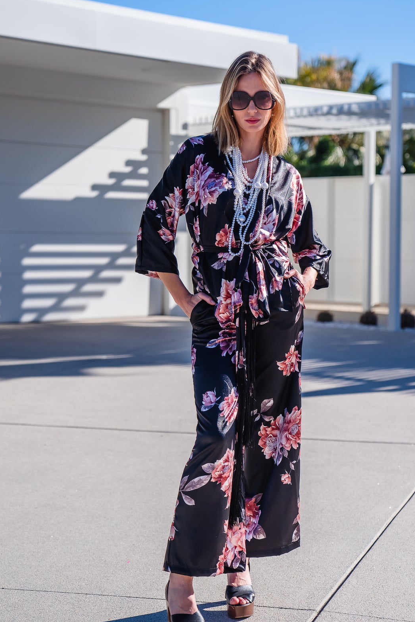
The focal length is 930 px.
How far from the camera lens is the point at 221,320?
283cm

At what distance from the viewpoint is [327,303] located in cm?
1634

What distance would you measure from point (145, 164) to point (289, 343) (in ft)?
35.2

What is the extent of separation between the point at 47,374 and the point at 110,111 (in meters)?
6.01

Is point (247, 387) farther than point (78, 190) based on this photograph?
No

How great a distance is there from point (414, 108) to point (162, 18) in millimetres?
3361

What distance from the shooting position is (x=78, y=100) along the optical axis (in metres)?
12.5

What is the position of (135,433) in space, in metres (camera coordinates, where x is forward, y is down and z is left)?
(5.64, 0.74, 0.43)

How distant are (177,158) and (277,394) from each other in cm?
81

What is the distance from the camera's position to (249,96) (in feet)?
9.53

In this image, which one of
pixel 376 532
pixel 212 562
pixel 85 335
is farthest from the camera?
pixel 85 335

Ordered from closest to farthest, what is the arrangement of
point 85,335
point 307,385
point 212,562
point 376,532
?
point 212,562, point 376,532, point 307,385, point 85,335

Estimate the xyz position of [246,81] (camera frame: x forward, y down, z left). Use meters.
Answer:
(2.91, -0.72, -0.12)

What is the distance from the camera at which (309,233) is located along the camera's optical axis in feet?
10.3

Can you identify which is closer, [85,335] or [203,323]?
[203,323]

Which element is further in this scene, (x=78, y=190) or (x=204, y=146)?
(x=78, y=190)

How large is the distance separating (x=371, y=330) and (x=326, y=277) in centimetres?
872

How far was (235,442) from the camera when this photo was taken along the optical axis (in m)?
2.90

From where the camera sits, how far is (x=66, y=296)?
12.7 meters

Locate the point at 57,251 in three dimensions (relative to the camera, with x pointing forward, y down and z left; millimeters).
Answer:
(12537, -804, 2013)

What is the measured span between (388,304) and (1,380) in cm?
887

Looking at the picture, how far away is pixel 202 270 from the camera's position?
289 cm

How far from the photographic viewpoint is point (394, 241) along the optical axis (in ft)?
38.2
